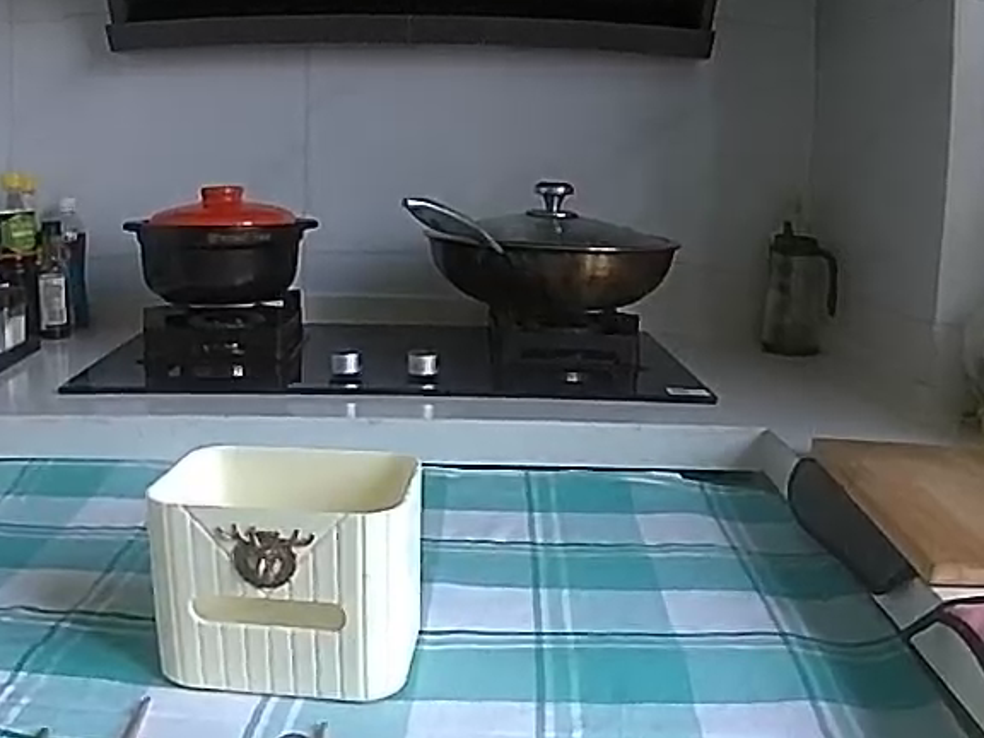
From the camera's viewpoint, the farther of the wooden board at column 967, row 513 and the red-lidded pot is the red-lidded pot.
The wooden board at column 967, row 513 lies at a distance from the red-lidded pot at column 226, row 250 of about 36 inches.
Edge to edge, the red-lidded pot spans 8 inches.
